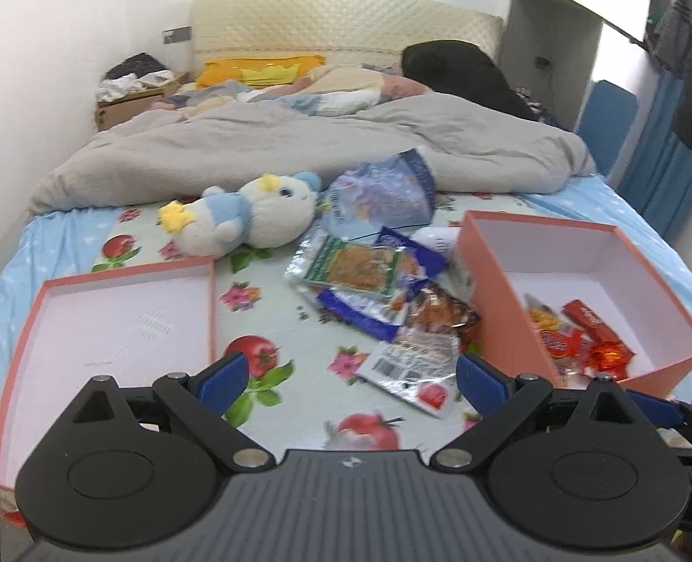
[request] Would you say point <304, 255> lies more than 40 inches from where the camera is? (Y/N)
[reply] N.
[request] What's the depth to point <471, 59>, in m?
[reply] 1.040 metres.
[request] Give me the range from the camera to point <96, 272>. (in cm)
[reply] 43.4 centimetres.
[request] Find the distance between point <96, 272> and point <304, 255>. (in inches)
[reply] 13.2 inches.
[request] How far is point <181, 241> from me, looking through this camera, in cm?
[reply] 46.1 centimetres.
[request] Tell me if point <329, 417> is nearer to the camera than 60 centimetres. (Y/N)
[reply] Y.
